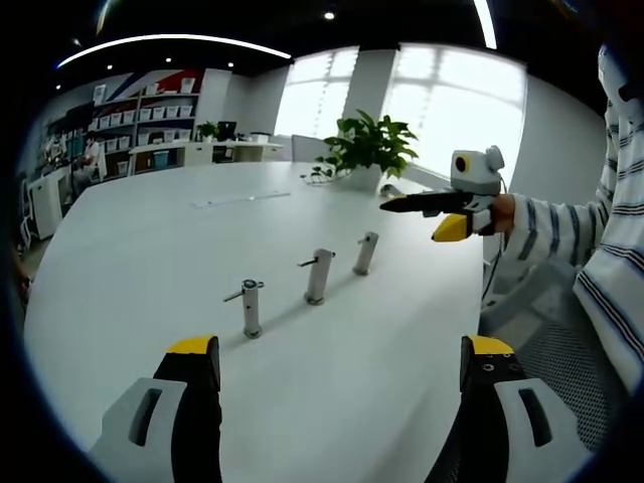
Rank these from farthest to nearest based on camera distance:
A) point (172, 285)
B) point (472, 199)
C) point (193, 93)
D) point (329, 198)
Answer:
point (193, 93), point (329, 198), point (472, 199), point (172, 285)

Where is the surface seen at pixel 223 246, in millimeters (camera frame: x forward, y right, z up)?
(310, -181, 2)

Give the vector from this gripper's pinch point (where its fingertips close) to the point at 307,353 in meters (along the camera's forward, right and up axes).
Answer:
(0.069, -0.031, -0.043)

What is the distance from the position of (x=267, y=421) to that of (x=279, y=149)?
3556 millimetres

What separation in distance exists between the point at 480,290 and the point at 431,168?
233.4 cm

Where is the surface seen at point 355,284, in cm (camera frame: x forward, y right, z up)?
(30.1, 2.8, -5.3)

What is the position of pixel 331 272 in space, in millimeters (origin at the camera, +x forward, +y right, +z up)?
(316, -7, -37)

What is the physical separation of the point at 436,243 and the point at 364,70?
3.112 metres

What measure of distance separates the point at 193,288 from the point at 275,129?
4.613 meters

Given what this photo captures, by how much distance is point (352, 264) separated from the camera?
35.0cm

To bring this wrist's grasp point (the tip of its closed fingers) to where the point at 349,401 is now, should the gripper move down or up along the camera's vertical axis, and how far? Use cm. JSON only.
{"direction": "down", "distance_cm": 7.3}

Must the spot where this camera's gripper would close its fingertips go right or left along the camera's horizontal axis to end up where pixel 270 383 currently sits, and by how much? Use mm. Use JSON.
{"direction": "left", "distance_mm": 59}

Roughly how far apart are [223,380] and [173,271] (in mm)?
176

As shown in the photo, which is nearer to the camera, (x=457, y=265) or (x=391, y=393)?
(x=391, y=393)

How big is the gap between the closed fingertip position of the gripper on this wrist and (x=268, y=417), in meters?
0.091

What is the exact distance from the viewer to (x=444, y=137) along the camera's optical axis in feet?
6.725

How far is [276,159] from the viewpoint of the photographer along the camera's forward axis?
3148 mm

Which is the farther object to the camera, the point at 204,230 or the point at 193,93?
the point at 193,93

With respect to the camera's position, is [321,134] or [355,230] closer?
[355,230]

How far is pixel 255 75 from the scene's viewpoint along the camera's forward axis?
3.964 m

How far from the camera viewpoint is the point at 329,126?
3.074 m

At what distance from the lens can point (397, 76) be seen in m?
2.112

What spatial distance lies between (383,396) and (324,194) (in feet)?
2.078

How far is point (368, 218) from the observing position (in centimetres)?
57.6

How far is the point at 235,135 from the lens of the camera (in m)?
3.151

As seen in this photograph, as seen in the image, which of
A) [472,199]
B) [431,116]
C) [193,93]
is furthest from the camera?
[193,93]

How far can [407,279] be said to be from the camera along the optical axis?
34.0cm
